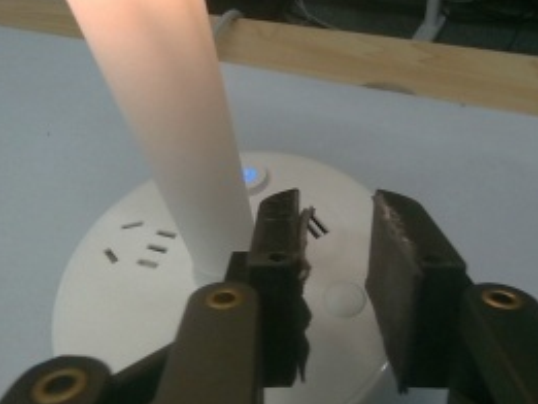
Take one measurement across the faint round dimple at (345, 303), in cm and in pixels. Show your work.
Real size: about 1.0 cm
Opposite edges: (345, 283), (345, 316)
Size in the image = 316 - 283 = 33 px
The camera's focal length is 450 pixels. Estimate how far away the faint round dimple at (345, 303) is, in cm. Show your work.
Depth = focal length * real size / size in the image = 450 * 1.0 / 33 = 13.6 cm
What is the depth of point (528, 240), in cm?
18.3
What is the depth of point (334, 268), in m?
0.142
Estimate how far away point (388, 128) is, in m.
0.235
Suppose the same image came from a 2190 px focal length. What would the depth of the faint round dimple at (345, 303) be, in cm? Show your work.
Depth = focal length * real size / size in the image = 2190 * 1.0 / 33 = 66.4 cm
